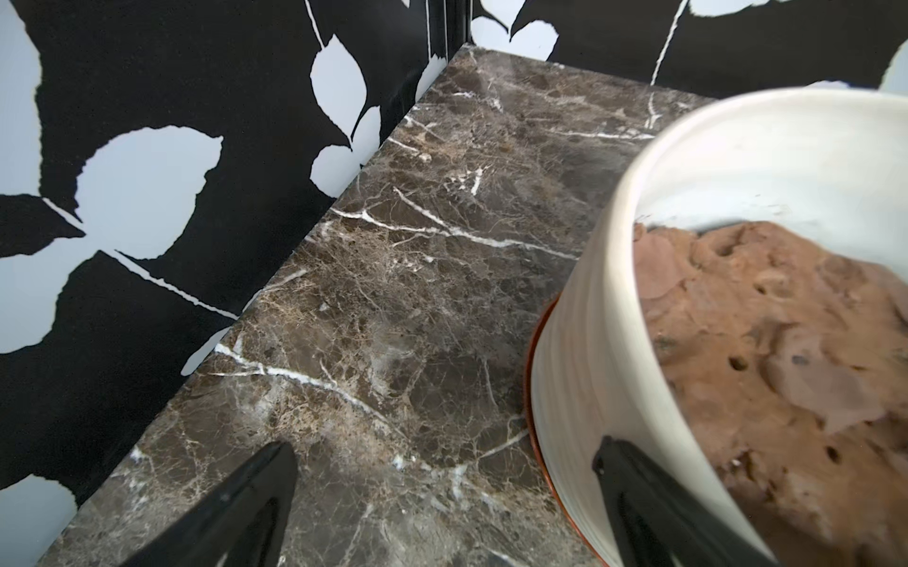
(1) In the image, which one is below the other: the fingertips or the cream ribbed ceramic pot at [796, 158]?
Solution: The fingertips
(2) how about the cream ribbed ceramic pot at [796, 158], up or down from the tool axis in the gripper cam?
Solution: Up
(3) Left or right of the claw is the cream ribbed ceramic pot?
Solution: Right
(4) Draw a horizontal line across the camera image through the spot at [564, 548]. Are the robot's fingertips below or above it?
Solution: Above
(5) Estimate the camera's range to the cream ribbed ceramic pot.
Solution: 152 millimetres
